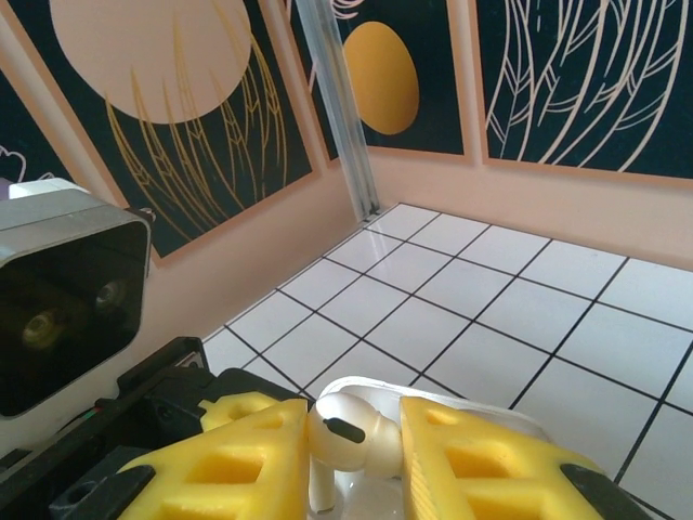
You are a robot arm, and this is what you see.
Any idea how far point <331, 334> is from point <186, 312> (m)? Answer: about 0.262 m
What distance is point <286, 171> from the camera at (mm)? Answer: about 751 mm
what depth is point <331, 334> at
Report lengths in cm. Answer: about 57.4 cm
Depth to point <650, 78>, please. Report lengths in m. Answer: about 0.436 m
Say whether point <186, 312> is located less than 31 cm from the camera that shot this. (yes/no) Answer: no
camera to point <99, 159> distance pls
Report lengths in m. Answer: about 0.557 m
